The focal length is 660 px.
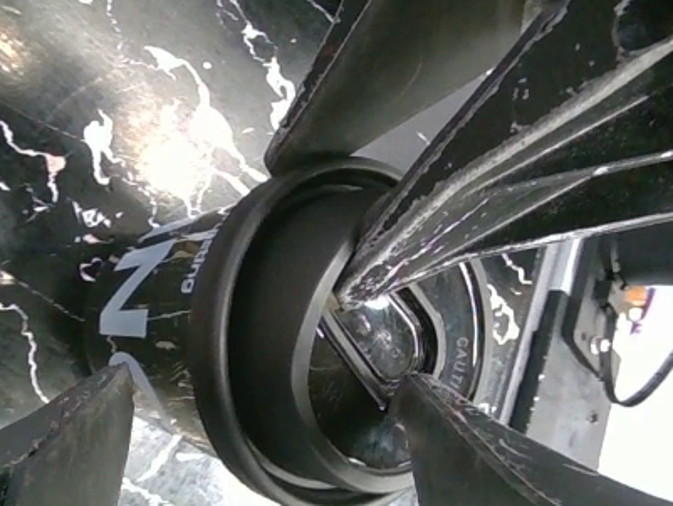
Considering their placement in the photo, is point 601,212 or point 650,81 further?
point 601,212

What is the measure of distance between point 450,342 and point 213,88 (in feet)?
0.465

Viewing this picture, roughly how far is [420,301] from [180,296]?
2.29 inches

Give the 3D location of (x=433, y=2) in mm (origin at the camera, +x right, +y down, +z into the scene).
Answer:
(19, -50, 137)

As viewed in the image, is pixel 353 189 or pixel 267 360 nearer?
pixel 267 360

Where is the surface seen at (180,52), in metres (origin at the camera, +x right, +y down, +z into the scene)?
(-0.058, -0.073, 0.242)

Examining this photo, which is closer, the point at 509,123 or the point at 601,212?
the point at 509,123

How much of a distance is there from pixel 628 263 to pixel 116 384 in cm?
45.4

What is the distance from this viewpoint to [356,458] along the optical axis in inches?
5.71

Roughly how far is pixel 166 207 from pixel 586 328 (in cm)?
35.2

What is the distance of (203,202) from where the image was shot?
24.6 centimetres

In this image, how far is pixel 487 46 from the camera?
0.159 metres

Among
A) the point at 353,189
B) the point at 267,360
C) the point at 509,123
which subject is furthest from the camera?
the point at 353,189

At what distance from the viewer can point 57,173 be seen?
0.668 feet

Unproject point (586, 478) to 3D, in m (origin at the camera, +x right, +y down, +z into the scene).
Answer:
(0.033, 0.030, 0.087)

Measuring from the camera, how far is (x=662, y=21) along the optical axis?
0.093 metres

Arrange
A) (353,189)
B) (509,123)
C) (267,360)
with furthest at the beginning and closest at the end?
(353,189), (267,360), (509,123)

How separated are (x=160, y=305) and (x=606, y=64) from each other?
0.347 feet

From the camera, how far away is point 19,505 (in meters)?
0.077

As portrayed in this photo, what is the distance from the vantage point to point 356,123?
0.515 feet

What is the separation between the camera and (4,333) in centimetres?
18.8

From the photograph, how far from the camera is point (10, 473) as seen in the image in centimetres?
7.9

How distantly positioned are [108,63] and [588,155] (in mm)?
160
